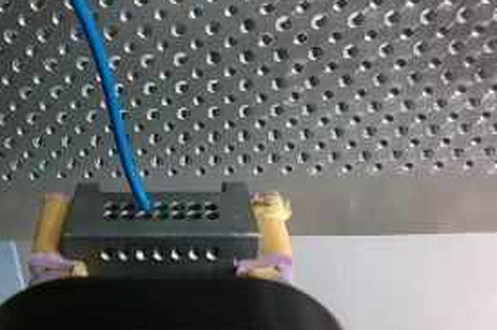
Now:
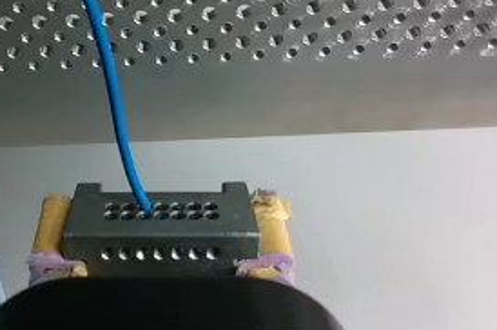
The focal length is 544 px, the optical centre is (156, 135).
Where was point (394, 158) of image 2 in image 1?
[412, 256]
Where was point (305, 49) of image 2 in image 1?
[330, 166]
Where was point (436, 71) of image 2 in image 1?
[448, 185]
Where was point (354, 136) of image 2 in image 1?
[375, 237]
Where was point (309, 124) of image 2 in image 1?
[333, 226]
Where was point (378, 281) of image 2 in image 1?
out of view
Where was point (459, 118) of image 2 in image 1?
[471, 225]
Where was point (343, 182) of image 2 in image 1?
[365, 275]
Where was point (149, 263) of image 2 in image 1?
on the gripper
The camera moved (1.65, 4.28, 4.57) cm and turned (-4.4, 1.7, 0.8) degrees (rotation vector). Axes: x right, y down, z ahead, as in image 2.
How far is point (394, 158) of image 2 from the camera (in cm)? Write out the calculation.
Match in image 1: (412, 256)
Lens distortion: small
With the camera's turn undone = (412, 256) rotated by (4.4, -1.7, -0.8) degrees = (391, 208)
Parallax in y = 208 - 158 = 50 px
Pixels from centre = 208 - 135 = 73 px
Depth = (focal length * move down - pixels from centre * move ahead) / parallax = (544 * 4.28 - 73 * 4.57) / 50 = (2328.32 - 333.61) / 50 = 1994.71 / 50 = 39.9 cm
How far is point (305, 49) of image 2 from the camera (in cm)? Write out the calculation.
Match in image 1: (330, 166)
Lens distortion: small
With the camera's turn undone = (330, 166) rotated by (4.4, -1.7, -0.8) degrees = (312, 122)
Parallax in y = 122 - 49 = 73 px
Pixels from centre = 122 - 135 = -13 px
Depth = (focal length * move down - pixels from centre * move ahead) / parallax = (544 * 4.28 - (-13) * 4.57) / 73 = (2328.32 - (-59.41)) / 73 = 2387.73 / 73 = 32.7 cm
